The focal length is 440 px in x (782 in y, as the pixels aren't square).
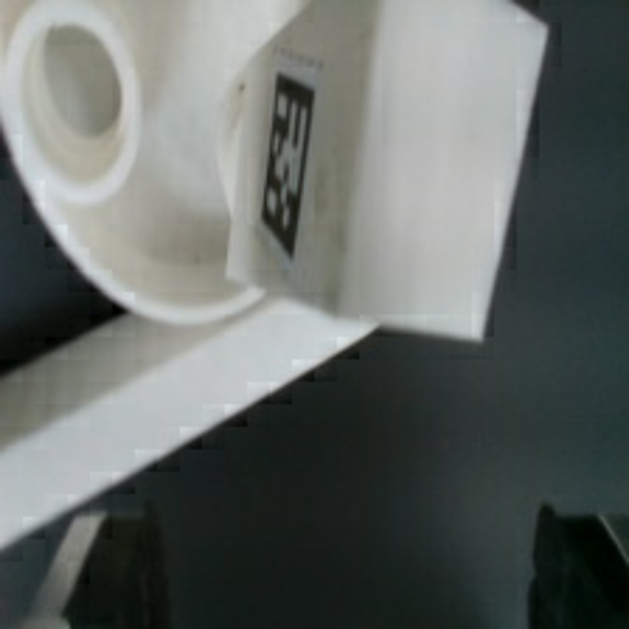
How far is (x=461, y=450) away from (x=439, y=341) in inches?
1.96

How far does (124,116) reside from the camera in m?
0.13

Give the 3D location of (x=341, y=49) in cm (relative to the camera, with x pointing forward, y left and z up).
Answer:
(7.4, -0.4, 2.4)

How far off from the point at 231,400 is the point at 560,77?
0.17 meters

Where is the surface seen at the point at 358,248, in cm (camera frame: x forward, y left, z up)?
(7.3, -0.6, 0.6)

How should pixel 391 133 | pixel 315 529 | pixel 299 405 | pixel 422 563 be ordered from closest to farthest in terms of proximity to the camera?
pixel 391 133 → pixel 299 405 → pixel 315 529 → pixel 422 563

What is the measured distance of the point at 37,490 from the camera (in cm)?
14.5

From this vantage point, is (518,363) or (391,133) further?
(518,363)

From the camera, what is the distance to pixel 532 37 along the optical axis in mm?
77

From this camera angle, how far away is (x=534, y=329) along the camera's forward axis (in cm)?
24.4

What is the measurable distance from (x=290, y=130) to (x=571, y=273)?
0.21 metres

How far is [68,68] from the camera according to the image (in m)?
0.13

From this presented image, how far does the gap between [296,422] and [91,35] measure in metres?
0.12

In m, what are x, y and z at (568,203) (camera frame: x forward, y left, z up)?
(0.227, -0.127, 0.030)

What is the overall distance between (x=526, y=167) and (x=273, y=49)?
0.15 meters

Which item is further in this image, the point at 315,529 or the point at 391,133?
the point at 315,529

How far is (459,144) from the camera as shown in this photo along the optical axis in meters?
0.08

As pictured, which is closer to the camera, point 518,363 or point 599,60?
point 599,60

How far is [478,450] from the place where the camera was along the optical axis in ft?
0.84

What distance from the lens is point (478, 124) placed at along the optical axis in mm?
76

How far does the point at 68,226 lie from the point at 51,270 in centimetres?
3.8

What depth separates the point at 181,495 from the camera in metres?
0.20

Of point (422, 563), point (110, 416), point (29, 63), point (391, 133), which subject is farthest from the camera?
point (422, 563)
